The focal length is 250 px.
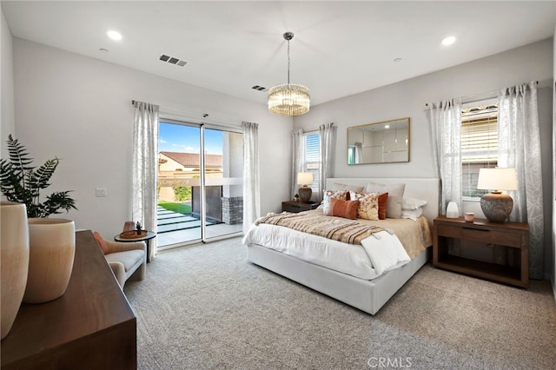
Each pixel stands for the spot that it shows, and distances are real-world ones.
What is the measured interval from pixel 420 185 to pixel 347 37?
7.99ft

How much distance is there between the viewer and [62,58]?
3.20 m

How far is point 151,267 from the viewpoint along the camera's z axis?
3.45 meters

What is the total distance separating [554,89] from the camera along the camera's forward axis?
8.80 ft

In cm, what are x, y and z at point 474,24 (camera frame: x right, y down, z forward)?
(210, -171, 267)

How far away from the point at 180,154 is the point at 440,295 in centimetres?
425

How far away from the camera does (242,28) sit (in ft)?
8.97

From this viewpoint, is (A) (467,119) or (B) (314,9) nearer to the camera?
(B) (314,9)

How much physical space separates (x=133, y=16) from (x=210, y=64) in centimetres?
118

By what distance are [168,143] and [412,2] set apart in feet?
12.5

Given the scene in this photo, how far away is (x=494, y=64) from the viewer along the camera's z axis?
3.34 m

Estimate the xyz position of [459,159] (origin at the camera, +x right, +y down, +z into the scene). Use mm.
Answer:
(2597, -367, 3584)

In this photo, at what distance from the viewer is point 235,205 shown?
206 inches

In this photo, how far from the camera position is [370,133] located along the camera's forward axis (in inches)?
183

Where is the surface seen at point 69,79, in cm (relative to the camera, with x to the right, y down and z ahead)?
(-272, -137, 325)

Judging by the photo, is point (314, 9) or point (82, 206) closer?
point (314, 9)

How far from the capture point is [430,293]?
269 cm

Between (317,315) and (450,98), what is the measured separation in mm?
3592

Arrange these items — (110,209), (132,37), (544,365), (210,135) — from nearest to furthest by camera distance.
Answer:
1. (544,365)
2. (132,37)
3. (110,209)
4. (210,135)

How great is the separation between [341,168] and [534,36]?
3.07 metres

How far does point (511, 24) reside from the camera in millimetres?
2688

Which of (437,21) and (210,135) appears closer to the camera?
(437,21)

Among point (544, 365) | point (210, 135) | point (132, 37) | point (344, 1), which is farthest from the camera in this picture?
point (210, 135)
